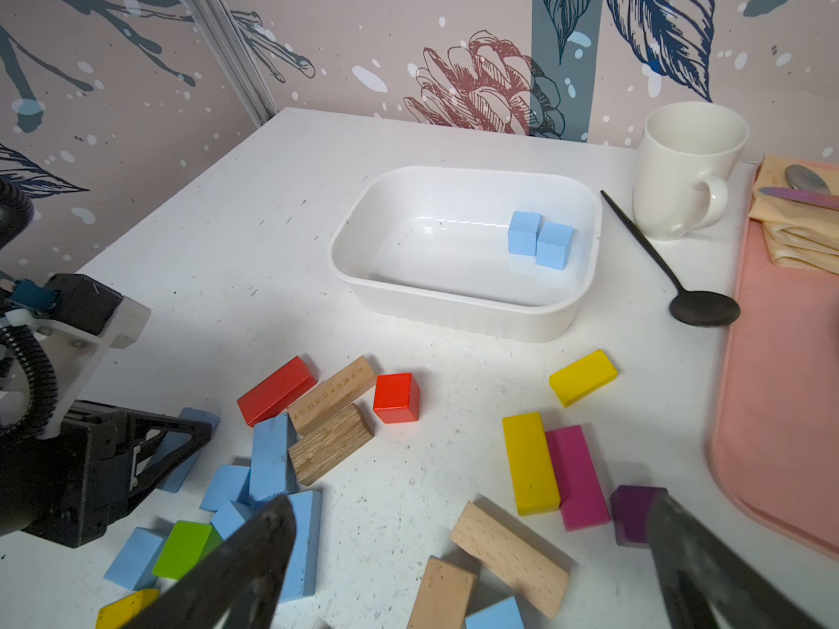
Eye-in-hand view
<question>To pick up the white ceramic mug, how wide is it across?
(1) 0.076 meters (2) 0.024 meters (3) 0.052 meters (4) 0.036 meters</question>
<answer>1</answer>
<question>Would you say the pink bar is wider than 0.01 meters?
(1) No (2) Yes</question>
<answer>2</answer>
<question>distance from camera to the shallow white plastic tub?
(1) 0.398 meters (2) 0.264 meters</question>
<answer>1</answer>
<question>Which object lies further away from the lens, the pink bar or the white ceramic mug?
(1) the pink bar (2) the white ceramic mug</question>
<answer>2</answer>
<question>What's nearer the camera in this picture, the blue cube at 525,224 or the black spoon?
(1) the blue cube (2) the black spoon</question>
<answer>2</answer>
